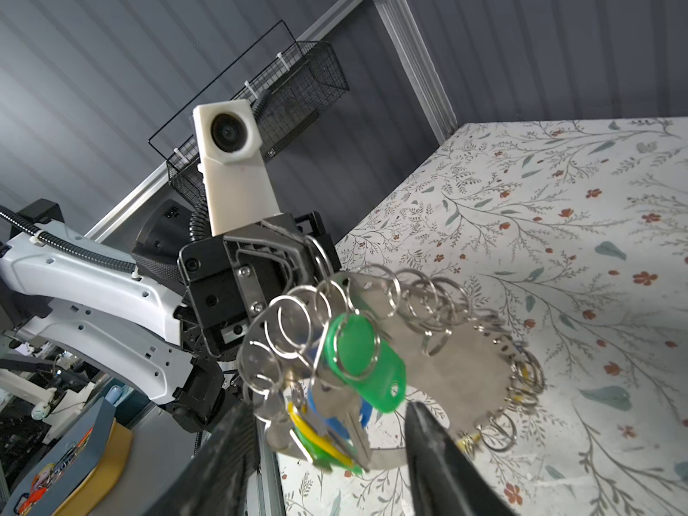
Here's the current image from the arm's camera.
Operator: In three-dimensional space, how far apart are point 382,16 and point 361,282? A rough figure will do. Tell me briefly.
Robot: Best guess: 78cm.
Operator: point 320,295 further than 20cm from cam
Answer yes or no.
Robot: No
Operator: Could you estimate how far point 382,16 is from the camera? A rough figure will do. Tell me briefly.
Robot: Approximately 68cm.
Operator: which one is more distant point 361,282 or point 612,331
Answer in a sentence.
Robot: Point 612,331, it's more distant.
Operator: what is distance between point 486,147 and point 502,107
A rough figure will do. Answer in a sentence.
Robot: It comes to 11cm.
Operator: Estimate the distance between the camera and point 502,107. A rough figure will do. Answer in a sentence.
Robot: That's 65cm.
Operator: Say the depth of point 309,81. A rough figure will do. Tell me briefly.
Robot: Estimated at 64cm.
